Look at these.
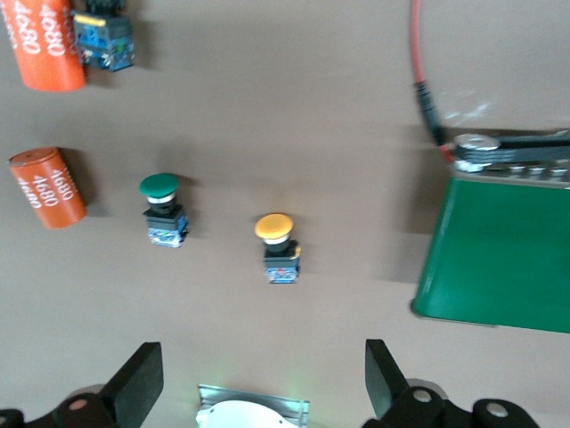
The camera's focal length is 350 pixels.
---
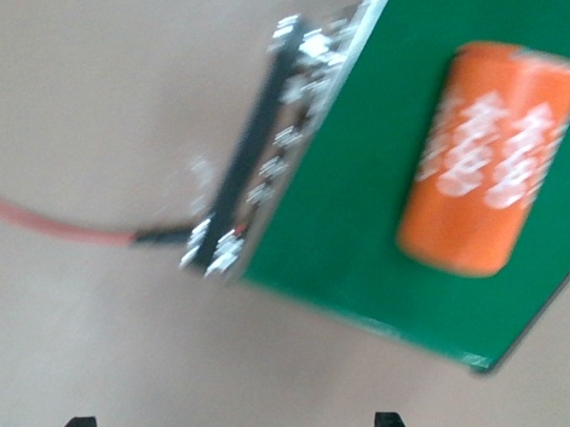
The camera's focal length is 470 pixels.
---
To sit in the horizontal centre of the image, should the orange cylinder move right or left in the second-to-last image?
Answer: Right
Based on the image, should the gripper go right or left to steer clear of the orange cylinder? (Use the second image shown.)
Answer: Left
